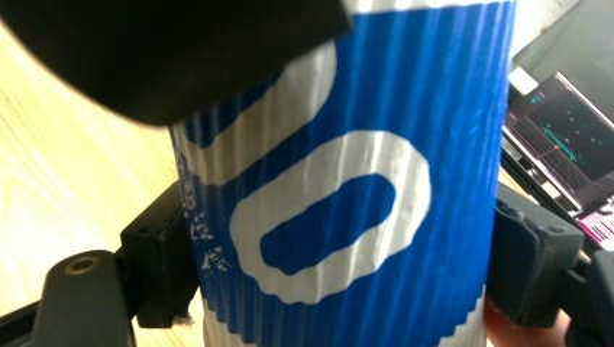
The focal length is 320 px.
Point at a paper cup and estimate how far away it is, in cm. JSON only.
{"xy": [339, 164], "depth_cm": 4.5}
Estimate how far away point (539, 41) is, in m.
3.363
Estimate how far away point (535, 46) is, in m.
3.387
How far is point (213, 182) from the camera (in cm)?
5.1
